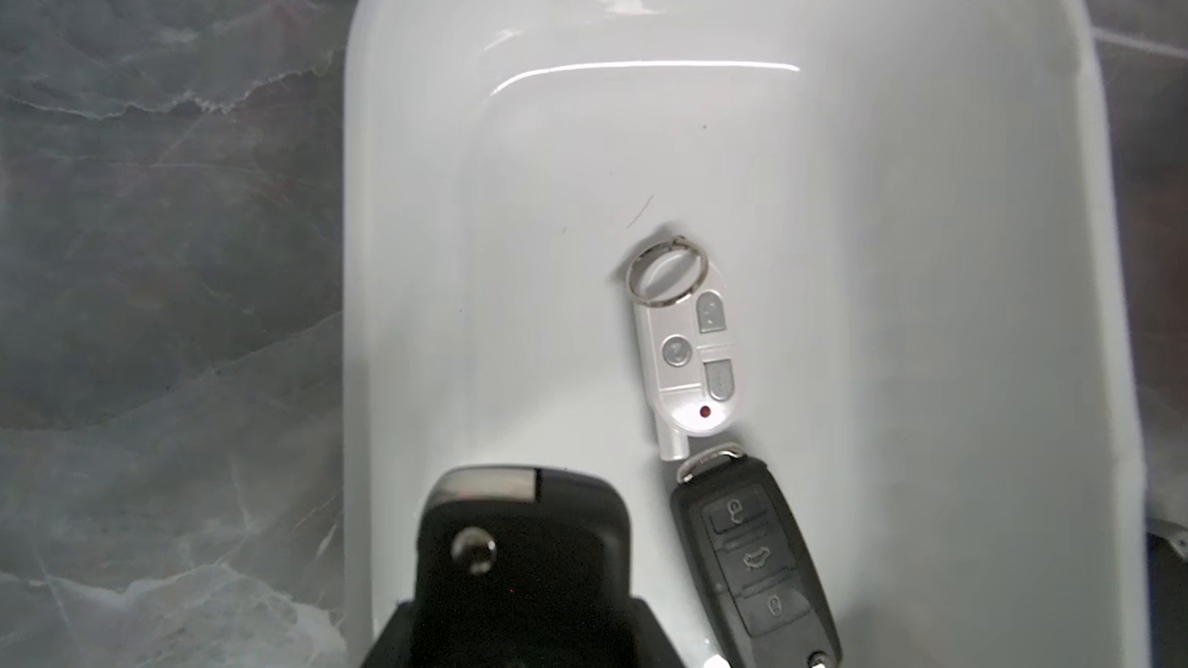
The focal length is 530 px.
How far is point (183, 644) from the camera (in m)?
0.17
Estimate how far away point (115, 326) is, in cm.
18.1
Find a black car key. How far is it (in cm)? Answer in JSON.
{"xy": [739, 534], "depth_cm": 15.6}
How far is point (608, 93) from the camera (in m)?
0.18
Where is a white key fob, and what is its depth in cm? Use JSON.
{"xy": [676, 288], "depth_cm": 17.2}
